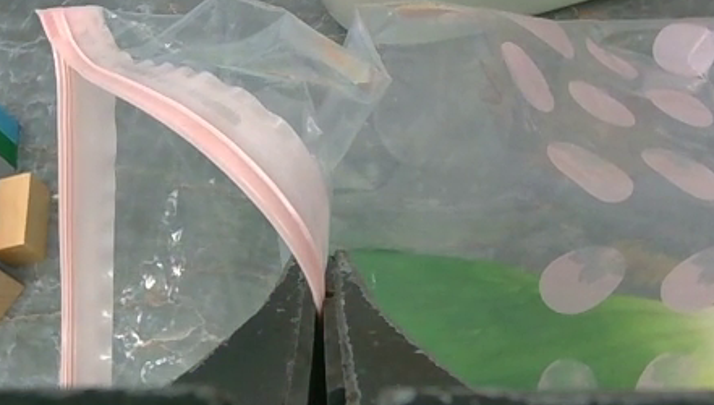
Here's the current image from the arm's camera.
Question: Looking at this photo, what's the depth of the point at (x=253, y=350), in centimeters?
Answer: It's about 9.0 cm away.

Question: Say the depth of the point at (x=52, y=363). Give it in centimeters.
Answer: The camera is 38.3 cm from the point at (x=52, y=363).

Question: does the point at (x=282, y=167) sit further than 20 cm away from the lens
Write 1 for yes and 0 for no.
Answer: 0

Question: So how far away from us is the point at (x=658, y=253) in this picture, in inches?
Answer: Its depth is about 10.5 in.

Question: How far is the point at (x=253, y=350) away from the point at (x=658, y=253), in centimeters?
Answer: It's about 21.6 cm.

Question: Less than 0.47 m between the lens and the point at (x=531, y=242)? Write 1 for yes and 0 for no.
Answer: 1

